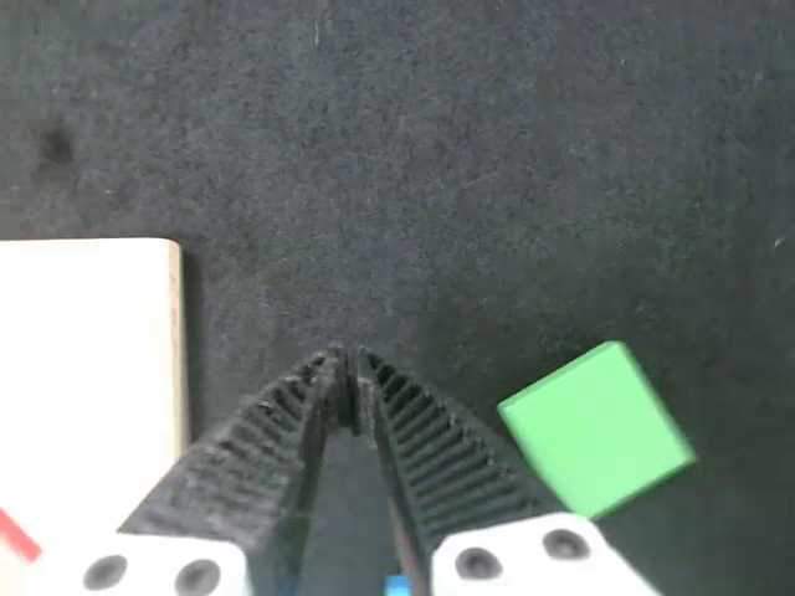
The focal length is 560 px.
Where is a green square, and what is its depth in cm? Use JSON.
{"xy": [598, 428], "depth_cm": 14.4}
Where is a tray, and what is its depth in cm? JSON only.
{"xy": [86, 335], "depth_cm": 15.7}
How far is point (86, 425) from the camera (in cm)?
15.5
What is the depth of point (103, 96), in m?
0.163
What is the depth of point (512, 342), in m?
0.156
